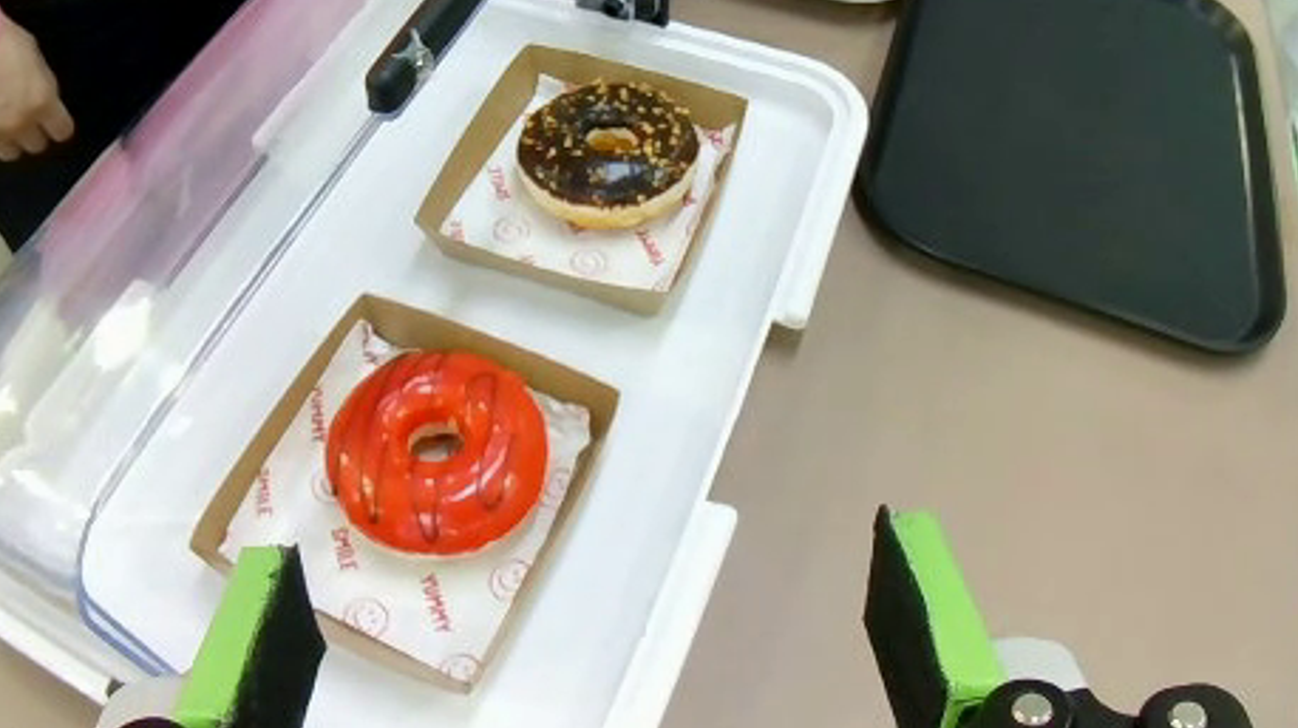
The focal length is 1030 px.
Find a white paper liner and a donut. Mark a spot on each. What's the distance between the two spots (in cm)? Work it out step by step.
White paper liner: at (437, 610), depth ≈ 40.3 cm
Donut: at (426, 497), depth ≈ 40.0 cm
Difference in the image plane ≈ 4.9 cm
Depth difference = 40.3 - 40.0 = 0.3 cm
Total distance = sqrt(difference in the image plane^2 + depth difference^2) = sqrt(4.9^2 + 0.3^2) = 4.9 cm
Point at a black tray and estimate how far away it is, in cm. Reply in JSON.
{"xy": [1067, 131], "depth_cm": 56.2}
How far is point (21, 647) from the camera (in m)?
0.375
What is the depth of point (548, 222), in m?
0.524
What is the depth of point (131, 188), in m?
0.314
